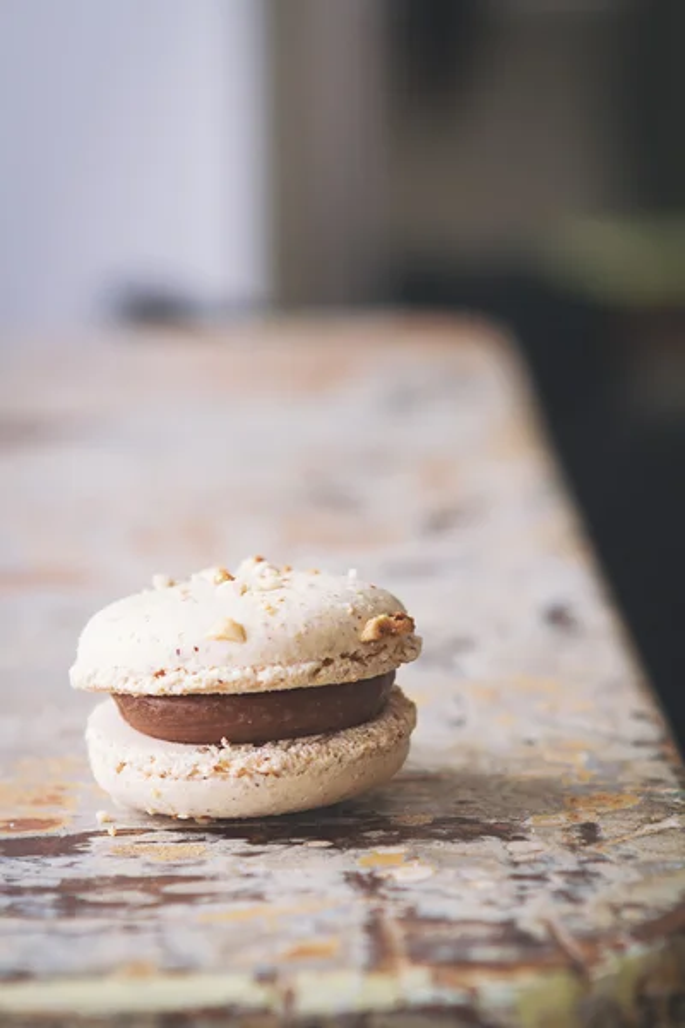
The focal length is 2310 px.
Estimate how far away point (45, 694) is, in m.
0.398
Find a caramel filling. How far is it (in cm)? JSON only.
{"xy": [256, 713], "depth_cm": 31.5}
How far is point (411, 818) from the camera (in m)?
0.325
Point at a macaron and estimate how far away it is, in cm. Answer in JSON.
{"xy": [249, 691], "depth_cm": 31.3}
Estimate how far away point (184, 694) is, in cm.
31.4
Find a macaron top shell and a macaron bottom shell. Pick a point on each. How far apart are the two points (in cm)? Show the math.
Macaron top shell: at (245, 633), depth ≈ 31.4 cm
Macaron bottom shell: at (247, 766), depth ≈ 31.3 cm
Offset in the image plane ≈ 1.8 cm
Depth offset = 31.4 - 31.3 = 0.1 cm
Distance = sqrt(offset in the image plane^2 + depth offset^2) = sqrt(1.8^2 + 0.1^2) = 1.8 cm
